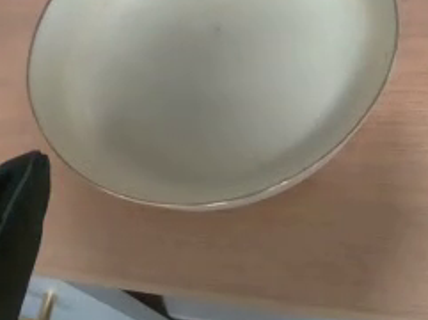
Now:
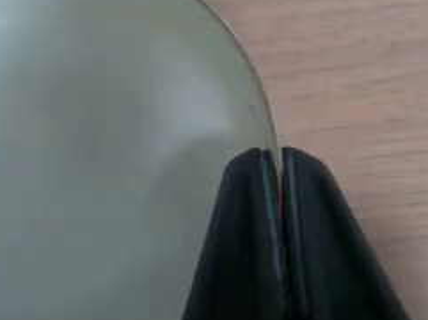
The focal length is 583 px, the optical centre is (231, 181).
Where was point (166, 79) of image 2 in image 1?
[317, 28]
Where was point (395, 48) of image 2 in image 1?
out of view
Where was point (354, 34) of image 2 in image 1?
out of view
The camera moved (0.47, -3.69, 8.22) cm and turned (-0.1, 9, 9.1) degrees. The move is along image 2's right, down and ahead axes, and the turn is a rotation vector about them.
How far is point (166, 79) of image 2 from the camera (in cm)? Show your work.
Match in image 1: (317, 28)
Lens distortion: small
Corrected for the turn = (317, 28) rotated by (0.1, -9, -9.1) degrees = (200, 24)
Disparity in y = 24 - 79 = -55 px
Pixels from centre = 24 - 181 = -157 px
Depth = (focal length × move down - pixels from centre × move ahead) / disparity = (583 × (-3.69) - (-157) × 8.22) / (-55) = (-2151.27 - (-1290.54)) / (-55) = -860.73 / (-55) = 15.6 cm
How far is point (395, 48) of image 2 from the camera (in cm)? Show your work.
Match in image 1: out of view, so can't triangulate
Depth by eye ≈ 15.6 cm
